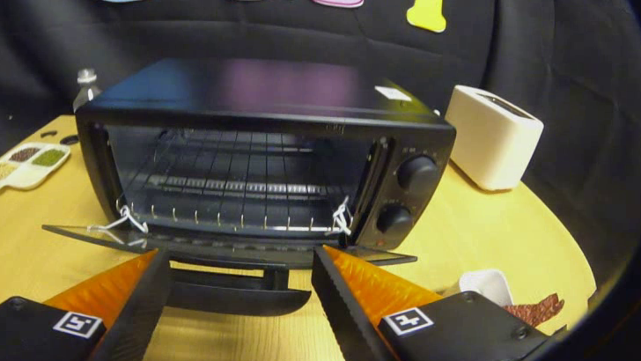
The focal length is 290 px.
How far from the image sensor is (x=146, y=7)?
474 mm

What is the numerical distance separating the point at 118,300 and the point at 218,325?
0.18 m

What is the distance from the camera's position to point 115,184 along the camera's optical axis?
0.23 m

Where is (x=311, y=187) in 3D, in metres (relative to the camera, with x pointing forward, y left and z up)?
(0.360, 0.011, -0.011)

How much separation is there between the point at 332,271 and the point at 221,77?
9.71 inches

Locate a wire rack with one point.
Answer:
(232,180)

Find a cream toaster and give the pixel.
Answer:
[494, 136]

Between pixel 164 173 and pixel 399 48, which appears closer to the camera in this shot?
pixel 164 173

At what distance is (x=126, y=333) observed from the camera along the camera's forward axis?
0.07 metres

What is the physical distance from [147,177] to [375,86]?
30.0 cm

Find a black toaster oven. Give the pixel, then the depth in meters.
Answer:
(267, 162), 0.379 meters

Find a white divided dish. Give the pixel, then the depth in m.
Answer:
(27, 165), 0.304 m

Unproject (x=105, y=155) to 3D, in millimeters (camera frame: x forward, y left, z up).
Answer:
(201, 186, 20)

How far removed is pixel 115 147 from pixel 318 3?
0.64 m

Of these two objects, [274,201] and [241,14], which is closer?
[274,201]

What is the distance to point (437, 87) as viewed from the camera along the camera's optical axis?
0.84 metres

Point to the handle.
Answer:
(236, 294)

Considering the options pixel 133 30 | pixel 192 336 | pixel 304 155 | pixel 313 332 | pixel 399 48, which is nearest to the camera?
pixel 192 336

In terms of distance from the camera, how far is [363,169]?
0.878 feet

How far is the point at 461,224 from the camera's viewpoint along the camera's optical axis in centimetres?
41.9

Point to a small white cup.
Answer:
(487,285)

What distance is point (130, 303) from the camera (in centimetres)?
8.2

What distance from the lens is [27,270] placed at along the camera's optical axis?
18.4 centimetres
